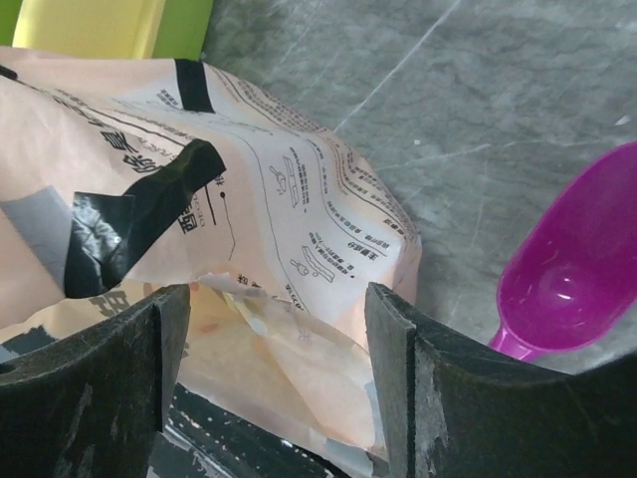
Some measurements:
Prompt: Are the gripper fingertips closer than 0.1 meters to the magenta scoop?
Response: No

